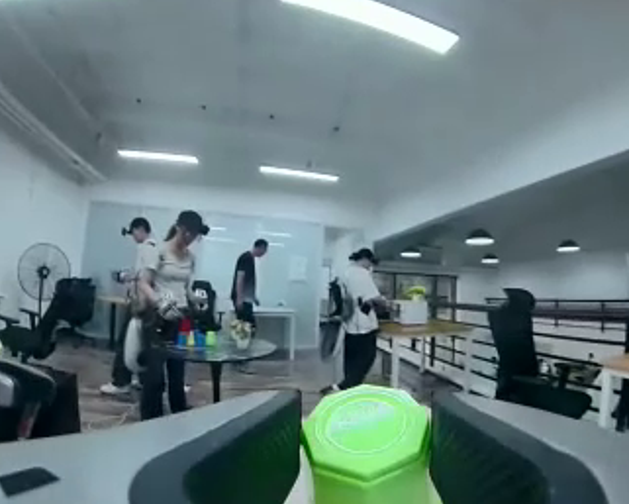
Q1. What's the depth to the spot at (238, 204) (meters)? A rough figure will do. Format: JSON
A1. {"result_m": 5.4}

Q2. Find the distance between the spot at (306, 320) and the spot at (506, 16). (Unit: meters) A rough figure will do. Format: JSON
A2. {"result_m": 5.3}

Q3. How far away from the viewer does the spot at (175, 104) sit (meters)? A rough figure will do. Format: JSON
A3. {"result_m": 4.3}

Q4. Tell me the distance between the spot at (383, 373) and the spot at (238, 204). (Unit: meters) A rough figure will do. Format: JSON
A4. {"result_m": 3.8}

